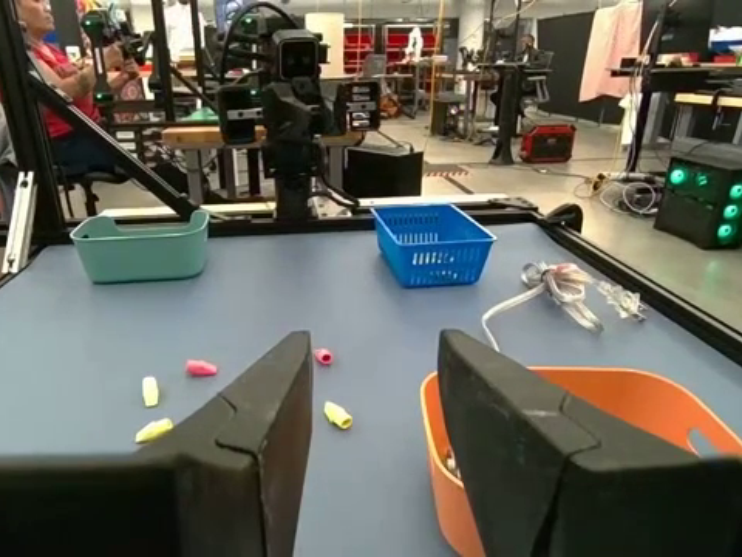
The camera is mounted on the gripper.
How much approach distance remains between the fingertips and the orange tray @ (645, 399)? Roughly 163 millimeters
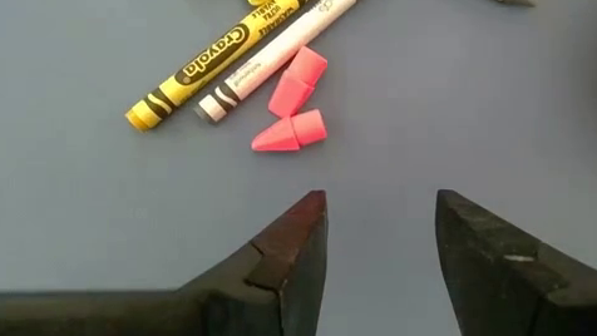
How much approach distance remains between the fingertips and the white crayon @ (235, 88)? Roughly 37 millimeters
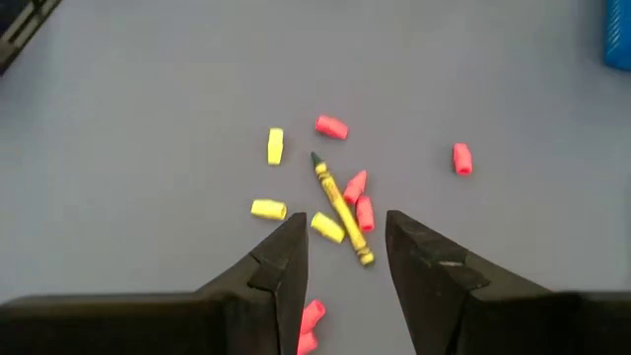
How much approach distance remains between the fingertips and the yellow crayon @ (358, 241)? Roughly 96 millimeters
